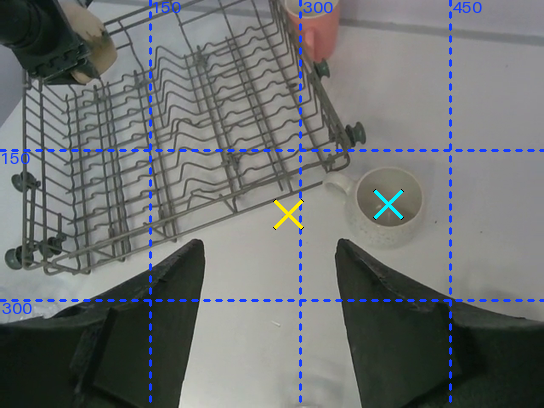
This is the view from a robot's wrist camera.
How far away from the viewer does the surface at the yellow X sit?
The z-distance from the camera to the surface at the yellow X is 18.9 in.
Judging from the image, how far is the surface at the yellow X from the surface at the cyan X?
Going straight from the surface at the yellow X to the surface at the cyan X covers 5.5 in.
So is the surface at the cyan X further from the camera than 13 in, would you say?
yes
